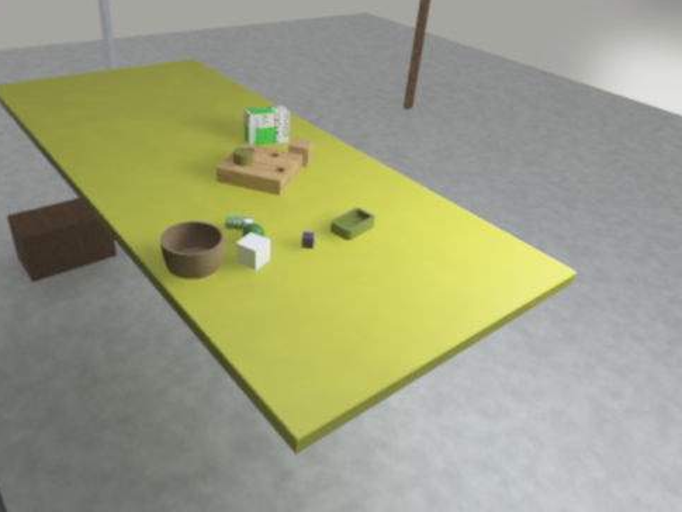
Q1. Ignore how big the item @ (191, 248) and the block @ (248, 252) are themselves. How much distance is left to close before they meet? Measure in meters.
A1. 0.021 m

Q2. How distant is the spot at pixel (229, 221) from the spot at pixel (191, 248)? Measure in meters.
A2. 0.094 m

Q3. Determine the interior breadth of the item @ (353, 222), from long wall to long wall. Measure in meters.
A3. 0.037 m

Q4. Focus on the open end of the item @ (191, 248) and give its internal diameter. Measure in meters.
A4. 0.098 m

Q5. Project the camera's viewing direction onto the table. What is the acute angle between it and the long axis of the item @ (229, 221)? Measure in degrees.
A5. 88 degrees

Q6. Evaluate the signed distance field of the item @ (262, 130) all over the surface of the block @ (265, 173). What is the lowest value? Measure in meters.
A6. 0.064 m

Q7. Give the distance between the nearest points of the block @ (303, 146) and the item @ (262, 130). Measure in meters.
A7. 0.080 m

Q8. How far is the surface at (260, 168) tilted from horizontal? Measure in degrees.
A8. 1 degree

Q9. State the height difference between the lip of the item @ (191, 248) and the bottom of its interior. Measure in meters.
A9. 0.051 m

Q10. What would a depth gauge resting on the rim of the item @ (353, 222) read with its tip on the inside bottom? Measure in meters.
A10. 0.016 m

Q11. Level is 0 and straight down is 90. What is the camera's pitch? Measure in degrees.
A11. 34 degrees

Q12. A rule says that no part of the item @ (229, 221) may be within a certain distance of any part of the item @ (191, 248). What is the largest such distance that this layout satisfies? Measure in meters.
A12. 0.067 m

